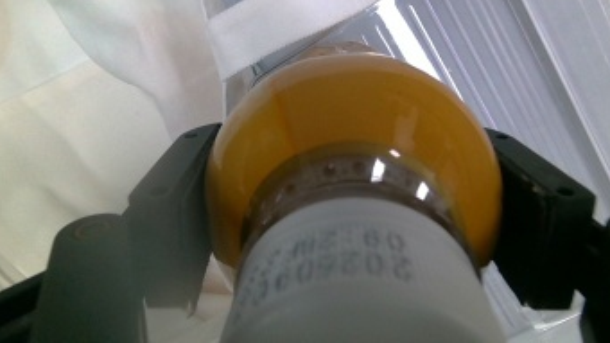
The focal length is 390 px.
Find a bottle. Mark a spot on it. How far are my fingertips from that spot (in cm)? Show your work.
Where the fingertips would meet: pixel (337, 150), depth ≈ 11.2 cm
Bottle: pixel (352, 171), depth ≈ 6.8 cm
Ahead = object depth - fingertip depth = 6.8 - 11.2 = -4.4 cm
Right of the fingertips ≈ -0.1 cm
Down from the fingertips ≈ 0.1 cm
Straight-line distance = √(ahead² + right² + down²) = √((-4.4)² + (-0.1)² + 0.1²) = 4.4 cm
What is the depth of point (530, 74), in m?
0.240
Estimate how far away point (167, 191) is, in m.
0.074
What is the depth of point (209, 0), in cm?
16.5
